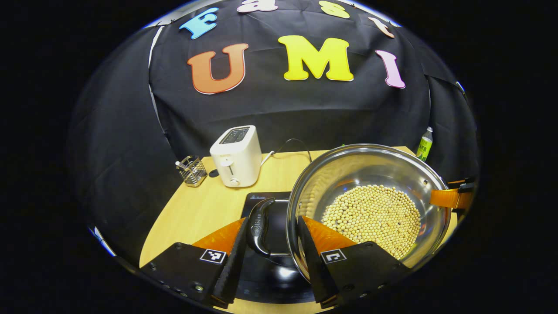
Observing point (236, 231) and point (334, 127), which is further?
point (334, 127)

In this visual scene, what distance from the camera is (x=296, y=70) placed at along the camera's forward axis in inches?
19.44

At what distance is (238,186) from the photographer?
431 millimetres

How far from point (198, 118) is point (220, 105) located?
143 millimetres

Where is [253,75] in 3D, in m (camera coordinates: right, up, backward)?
(-0.112, 0.417, -0.498)

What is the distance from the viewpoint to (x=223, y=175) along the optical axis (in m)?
0.409

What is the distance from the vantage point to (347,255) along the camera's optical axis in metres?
0.056

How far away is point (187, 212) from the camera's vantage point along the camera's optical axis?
1.105 feet

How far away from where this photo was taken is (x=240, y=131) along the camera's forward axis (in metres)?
0.471

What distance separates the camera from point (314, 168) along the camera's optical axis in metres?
0.186

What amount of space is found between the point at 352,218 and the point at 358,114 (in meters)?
0.634

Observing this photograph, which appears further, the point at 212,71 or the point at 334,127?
the point at 334,127

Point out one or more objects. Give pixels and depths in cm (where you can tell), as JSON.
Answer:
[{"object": "beans", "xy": [370, 218], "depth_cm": 16.5}, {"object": "dark induction cooktop", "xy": [279, 270]}]

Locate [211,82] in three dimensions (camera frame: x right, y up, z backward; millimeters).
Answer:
(-309, 403, -490)

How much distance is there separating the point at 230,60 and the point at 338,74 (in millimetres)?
498

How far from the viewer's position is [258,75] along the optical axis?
19.67 inches

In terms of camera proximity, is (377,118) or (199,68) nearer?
(199,68)

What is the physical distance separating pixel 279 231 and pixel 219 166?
0.882ft
